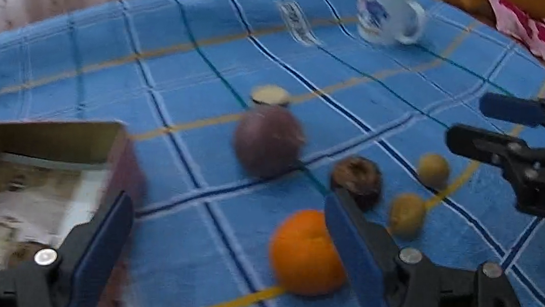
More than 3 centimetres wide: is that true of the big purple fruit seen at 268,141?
yes

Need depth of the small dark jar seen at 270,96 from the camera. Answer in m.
0.254 metres

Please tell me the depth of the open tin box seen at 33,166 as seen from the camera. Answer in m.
0.223 metres

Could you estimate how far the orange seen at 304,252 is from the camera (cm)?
13.6 centimetres

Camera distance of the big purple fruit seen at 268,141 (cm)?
19.5 centimetres

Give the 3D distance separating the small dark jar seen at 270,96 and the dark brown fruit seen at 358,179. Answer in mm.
103 millimetres

